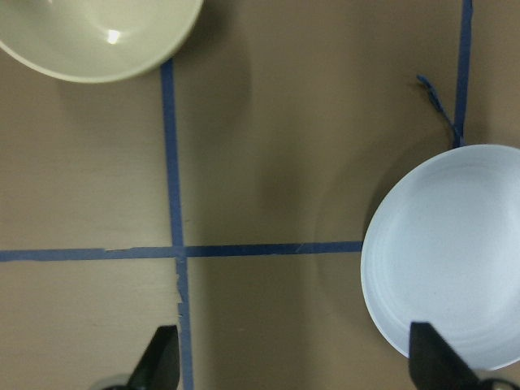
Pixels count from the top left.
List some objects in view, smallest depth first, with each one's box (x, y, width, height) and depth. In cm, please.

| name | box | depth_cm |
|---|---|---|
| white bowl | [0, 0, 203, 83] | 27.4 |
| white bowl | [361, 145, 159, 224] | 33.6 |

